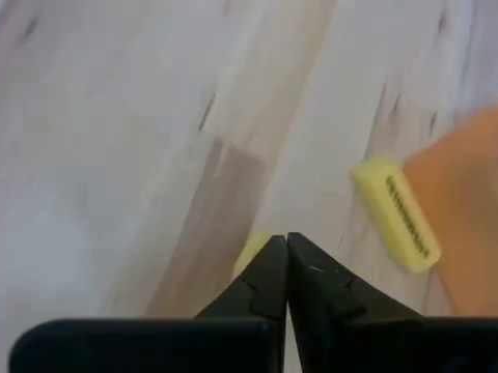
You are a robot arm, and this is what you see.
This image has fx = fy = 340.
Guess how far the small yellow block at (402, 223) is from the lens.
The depth is 16.3 cm.
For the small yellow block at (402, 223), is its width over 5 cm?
no
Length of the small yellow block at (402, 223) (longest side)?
Maybe 6.0 cm.
